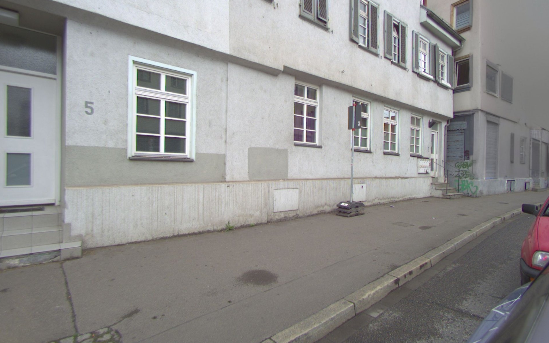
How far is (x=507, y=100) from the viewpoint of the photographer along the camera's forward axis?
14.5 meters

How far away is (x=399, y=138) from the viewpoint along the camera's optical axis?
11.0 meters

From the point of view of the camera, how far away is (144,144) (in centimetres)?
510

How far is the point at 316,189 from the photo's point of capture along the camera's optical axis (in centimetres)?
771

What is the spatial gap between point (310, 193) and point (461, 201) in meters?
7.22

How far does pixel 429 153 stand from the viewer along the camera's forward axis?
496 inches

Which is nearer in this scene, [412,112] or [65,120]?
[65,120]

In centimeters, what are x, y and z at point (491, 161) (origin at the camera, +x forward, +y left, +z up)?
(1410, -1058, 47)

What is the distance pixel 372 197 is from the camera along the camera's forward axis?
9565 mm

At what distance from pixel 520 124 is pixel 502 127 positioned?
1.93 m

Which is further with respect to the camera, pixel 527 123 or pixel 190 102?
pixel 527 123

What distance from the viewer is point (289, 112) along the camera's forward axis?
7.17 metres

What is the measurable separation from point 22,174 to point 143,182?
1884mm

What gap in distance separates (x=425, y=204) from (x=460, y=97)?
7.07 metres

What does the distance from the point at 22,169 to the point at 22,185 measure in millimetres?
260

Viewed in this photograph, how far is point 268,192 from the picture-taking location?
6578 mm

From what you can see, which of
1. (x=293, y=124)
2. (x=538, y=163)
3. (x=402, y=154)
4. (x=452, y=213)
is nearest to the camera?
(x=293, y=124)

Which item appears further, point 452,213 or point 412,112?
point 412,112

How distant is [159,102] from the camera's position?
17.1 feet

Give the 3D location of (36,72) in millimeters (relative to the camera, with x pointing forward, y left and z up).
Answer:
(4694, 3956, 1586)

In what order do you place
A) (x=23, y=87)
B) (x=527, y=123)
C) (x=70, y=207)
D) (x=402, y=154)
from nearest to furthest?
1. (x=70, y=207)
2. (x=23, y=87)
3. (x=402, y=154)
4. (x=527, y=123)

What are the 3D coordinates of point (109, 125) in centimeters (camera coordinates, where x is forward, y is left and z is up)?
(465, 271, 72)

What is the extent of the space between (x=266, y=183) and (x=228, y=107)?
1835 millimetres
